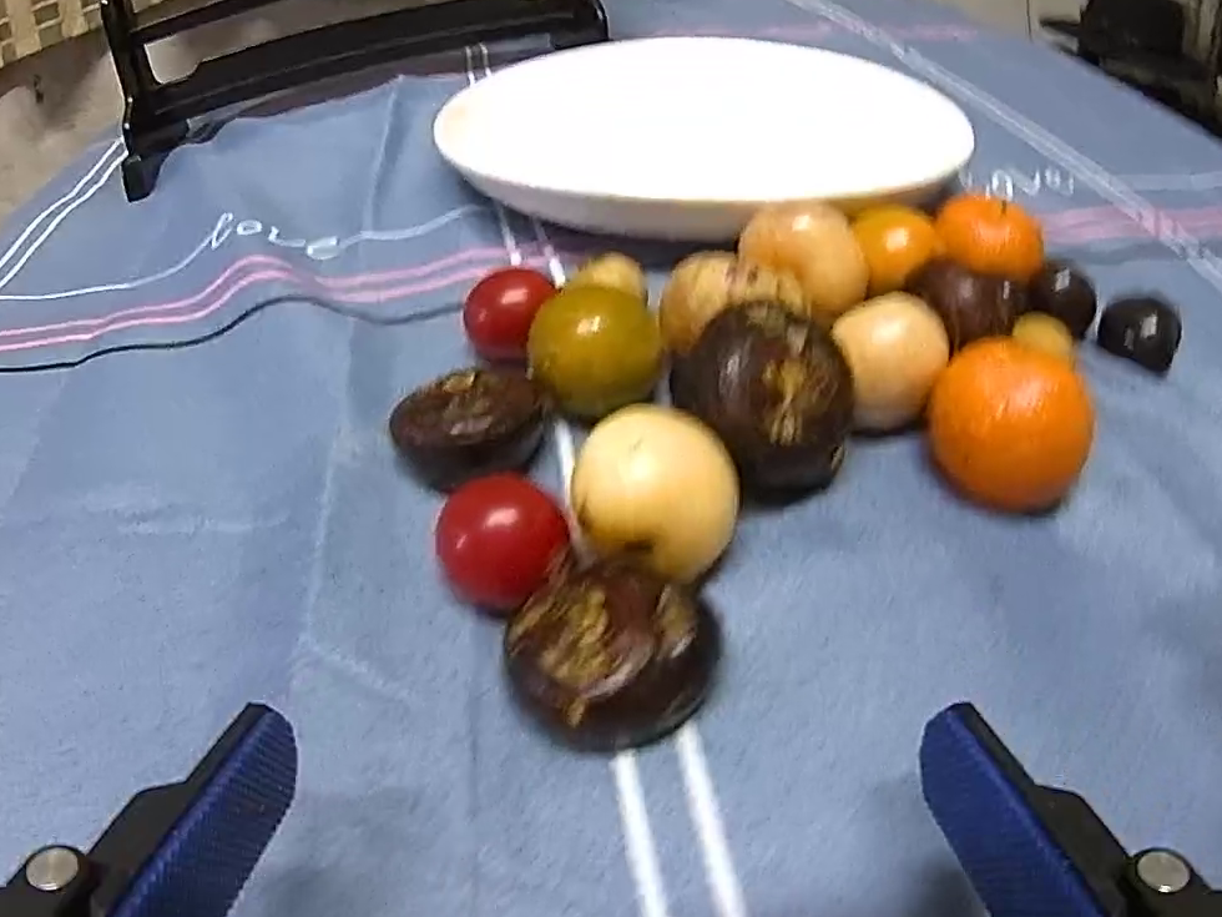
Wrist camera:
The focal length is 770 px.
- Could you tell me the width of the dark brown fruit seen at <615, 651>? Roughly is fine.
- Side to side, the width of the dark brown fruit seen at <615, 651> is about 39 mm.
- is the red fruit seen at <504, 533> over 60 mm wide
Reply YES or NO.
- NO
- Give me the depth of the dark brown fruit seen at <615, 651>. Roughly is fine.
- The estimated depth of the dark brown fruit seen at <615, 651> from the camera is 142 mm.
